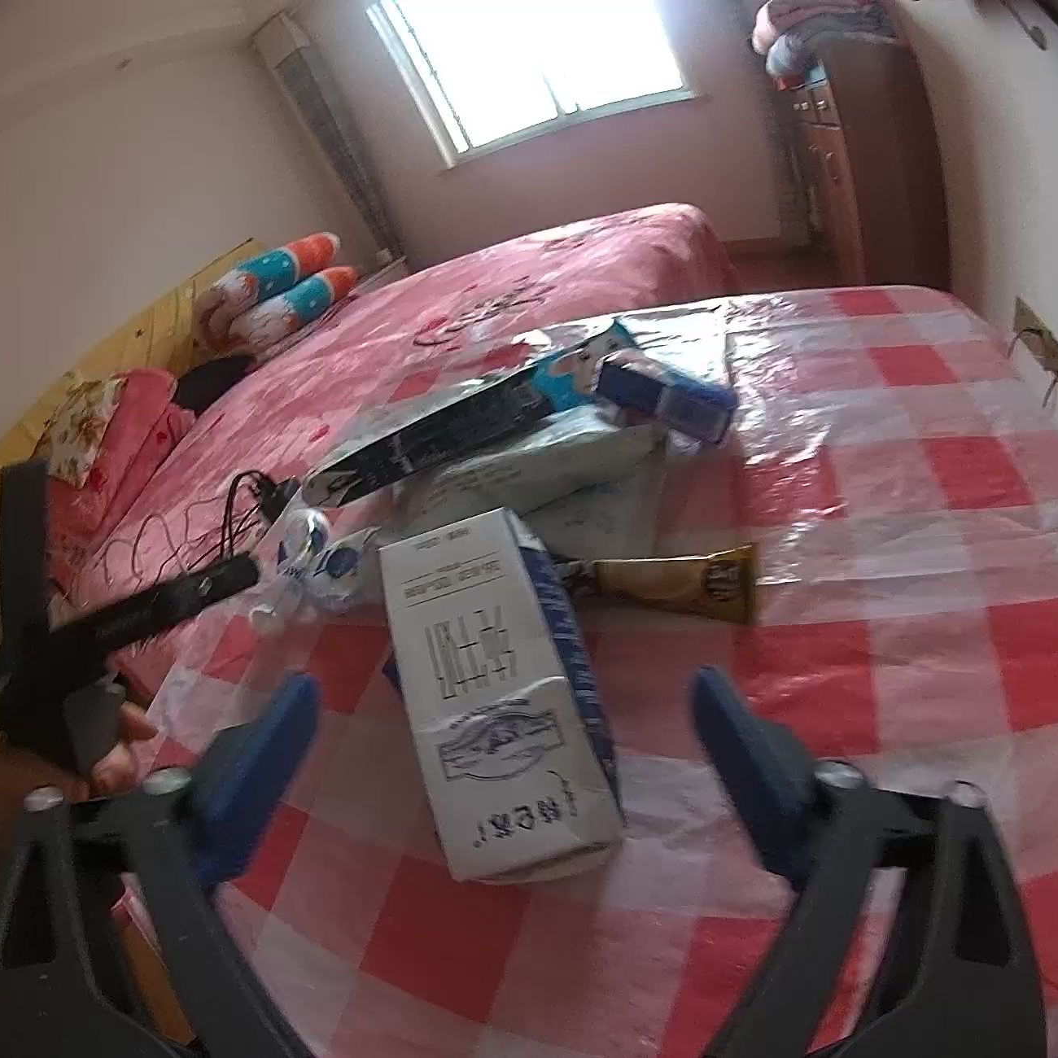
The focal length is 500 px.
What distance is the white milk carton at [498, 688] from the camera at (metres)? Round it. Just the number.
0.15

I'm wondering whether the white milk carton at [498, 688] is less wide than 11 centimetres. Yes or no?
yes

